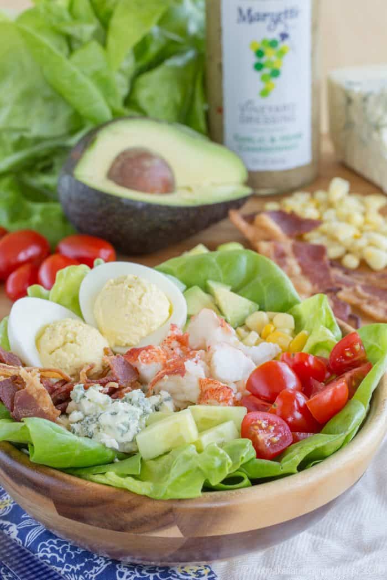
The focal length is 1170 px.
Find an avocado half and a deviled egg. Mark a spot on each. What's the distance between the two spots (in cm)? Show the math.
Avocado half: pixel (148, 183), depth ≈ 64.7 cm
Deviled egg: pixel (131, 304), depth ≈ 48.2 cm
Difference across the image ≈ 6.5 cm
Depth difference = 64.7 − 48.2 = 16.5 cm
Total distance = √(difference across the image² + depth difference²) = √(6.5² + 16.5²) = 17.7 cm
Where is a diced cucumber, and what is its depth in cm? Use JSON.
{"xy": [167, 434], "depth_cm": 42.1}
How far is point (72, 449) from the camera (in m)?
0.413
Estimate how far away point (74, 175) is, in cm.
63.9
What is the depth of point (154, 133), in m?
0.667
